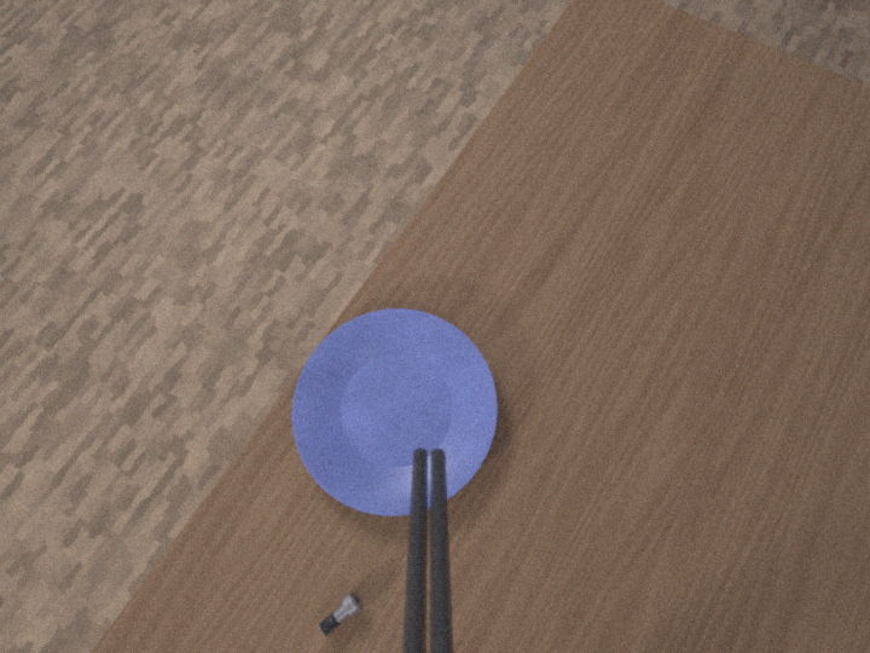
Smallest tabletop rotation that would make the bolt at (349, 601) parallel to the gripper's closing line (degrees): 39
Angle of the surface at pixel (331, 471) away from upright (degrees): 65
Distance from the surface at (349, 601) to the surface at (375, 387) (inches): 7.0
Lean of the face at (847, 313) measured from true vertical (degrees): 90
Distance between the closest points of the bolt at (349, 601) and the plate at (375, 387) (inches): 2.5
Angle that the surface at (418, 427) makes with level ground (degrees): 0
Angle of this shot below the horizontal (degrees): 72
